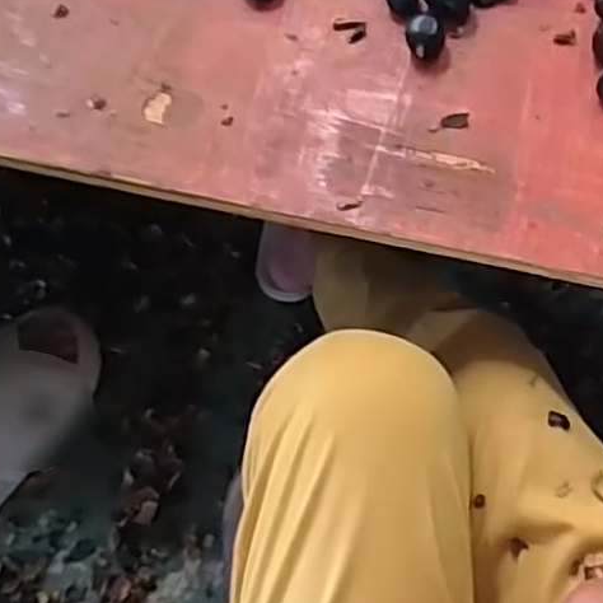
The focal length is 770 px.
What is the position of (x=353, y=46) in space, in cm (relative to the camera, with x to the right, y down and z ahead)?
(3.2, -14.8, 45.2)

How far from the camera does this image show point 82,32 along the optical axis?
501mm

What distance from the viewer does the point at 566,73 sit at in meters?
0.413

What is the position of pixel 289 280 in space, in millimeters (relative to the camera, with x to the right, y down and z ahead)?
(-8, -21, 808)

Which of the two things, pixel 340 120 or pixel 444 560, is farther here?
pixel 340 120

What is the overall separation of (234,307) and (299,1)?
1.451ft

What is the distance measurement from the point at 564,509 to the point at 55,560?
1.885 feet

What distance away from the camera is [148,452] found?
2.698ft

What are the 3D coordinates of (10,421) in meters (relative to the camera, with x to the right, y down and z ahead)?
(-0.275, 0.119, 0.827)

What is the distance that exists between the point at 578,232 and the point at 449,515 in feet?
0.507

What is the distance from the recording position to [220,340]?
2.803 ft

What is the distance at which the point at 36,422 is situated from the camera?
0.838 meters

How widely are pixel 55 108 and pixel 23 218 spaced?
0.475 meters

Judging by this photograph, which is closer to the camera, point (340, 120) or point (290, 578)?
point (290, 578)

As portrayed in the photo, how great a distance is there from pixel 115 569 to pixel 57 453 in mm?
132

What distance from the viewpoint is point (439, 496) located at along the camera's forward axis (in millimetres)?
352

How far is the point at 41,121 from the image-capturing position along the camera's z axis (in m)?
0.480

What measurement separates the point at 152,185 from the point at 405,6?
178 mm

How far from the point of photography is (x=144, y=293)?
887 millimetres

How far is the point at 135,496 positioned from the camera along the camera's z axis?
2.637 feet
